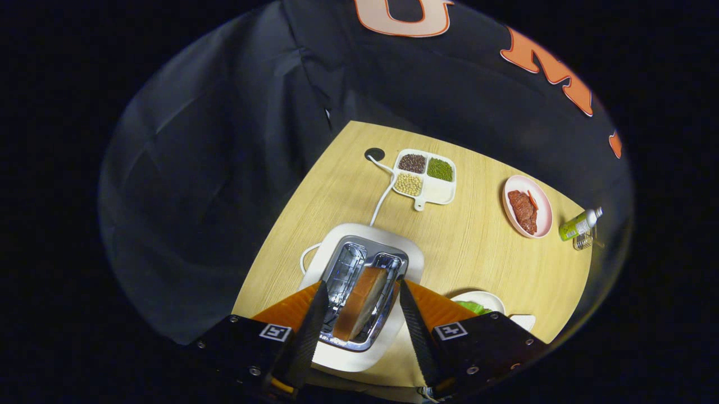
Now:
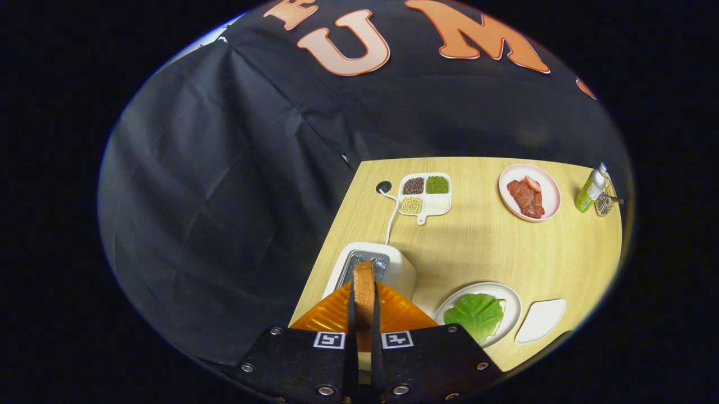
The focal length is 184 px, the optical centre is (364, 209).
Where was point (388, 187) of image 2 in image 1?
[380, 155]
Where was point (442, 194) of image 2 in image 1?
[445, 181]
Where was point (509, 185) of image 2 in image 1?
[510, 193]
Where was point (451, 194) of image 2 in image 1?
[455, 185]
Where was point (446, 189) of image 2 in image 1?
[450, 177]
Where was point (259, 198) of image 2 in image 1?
[216, 142]
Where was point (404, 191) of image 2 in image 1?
[401, 165]
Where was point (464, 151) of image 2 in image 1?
[466, 144]
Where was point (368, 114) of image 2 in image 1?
[378, 75]
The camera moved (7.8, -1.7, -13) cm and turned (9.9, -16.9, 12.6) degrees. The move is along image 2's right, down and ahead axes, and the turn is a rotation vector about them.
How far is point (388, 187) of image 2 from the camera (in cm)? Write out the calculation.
Match in image 1: (380, 155)
Lens distortion: too large to triangulate
Estimated depth ≈ 60.9 cm
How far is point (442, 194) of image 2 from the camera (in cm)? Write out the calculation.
Match in image 1: (445, 181)
Lens distortion: small
Without the rotation = (445, 181) rotated by (-9.9, 16.9, -12.6) degrees = (512, 184)
Disparity in x = 512 − 442 = 70 px
Pixels from centre = 512 − 364 = 148 px
Depth = (focal length × move right − pixels from centre × move ahead) / disparity = (184 × 7.8 − 148 × (-13)) / 70 = (1435.2 − (-1924)) / 70 = 3359.2 / 70 = 48.0 cm
